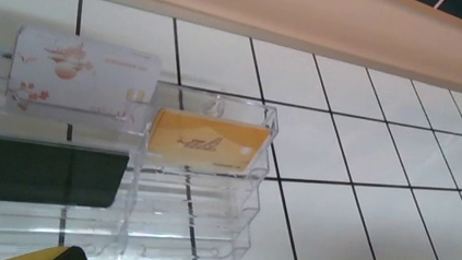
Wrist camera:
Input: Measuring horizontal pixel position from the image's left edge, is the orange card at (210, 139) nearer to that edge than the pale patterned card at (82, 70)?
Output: no
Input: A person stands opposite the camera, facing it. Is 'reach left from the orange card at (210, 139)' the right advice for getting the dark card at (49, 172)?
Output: no
